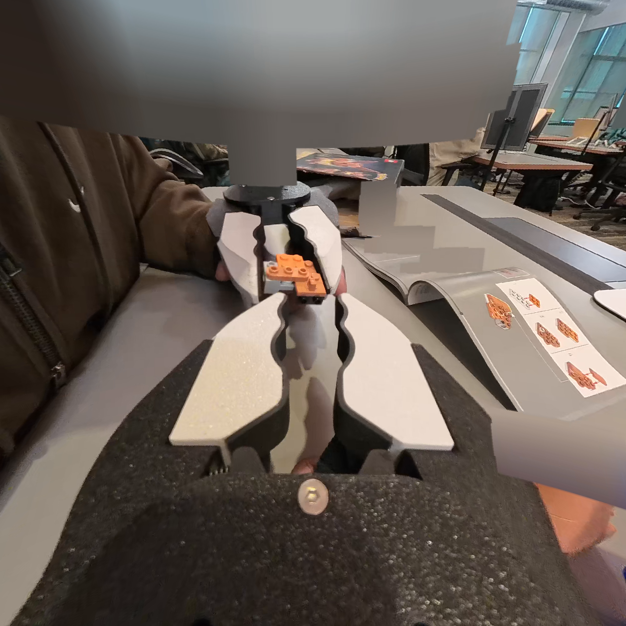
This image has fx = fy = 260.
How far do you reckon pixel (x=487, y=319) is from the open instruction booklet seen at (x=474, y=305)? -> 17 mm
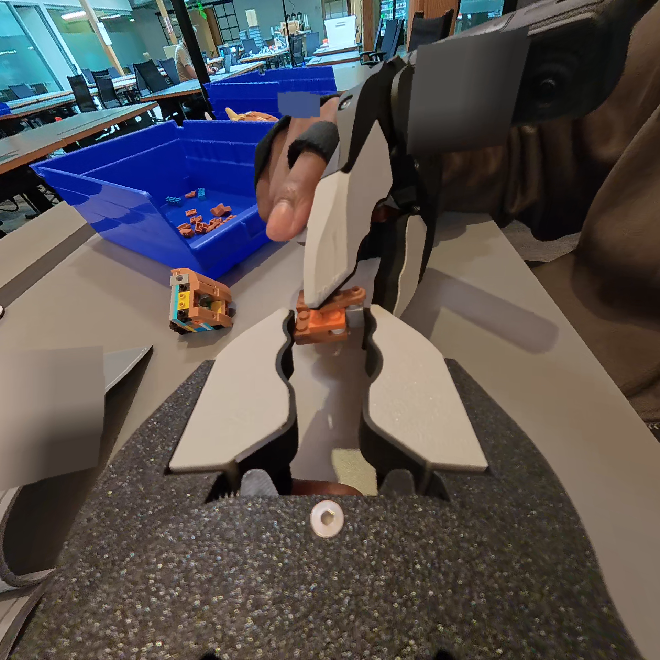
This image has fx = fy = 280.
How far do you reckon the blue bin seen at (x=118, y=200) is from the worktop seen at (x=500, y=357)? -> 365 mm
